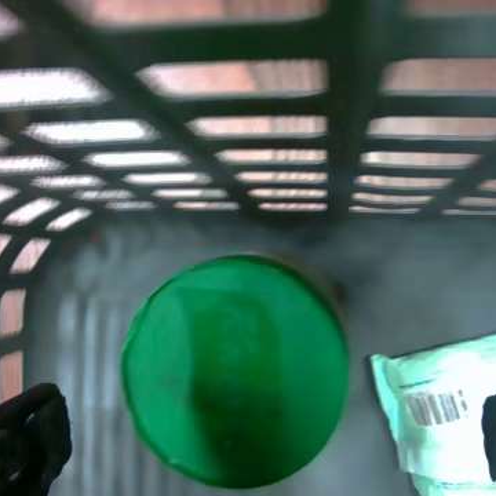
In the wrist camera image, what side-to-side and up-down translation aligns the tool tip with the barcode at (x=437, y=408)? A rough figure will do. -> 6cm to the right; 6cm down
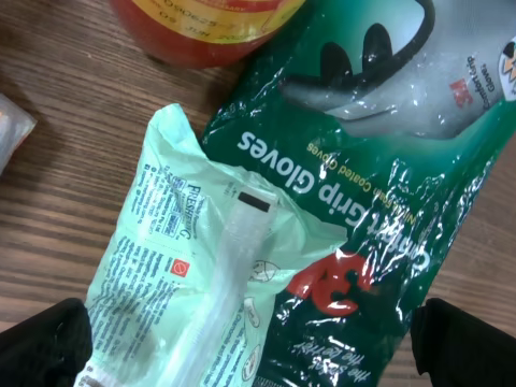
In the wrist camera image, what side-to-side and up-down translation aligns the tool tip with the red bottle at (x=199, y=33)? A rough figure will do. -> 1cm to the left; 7cm up
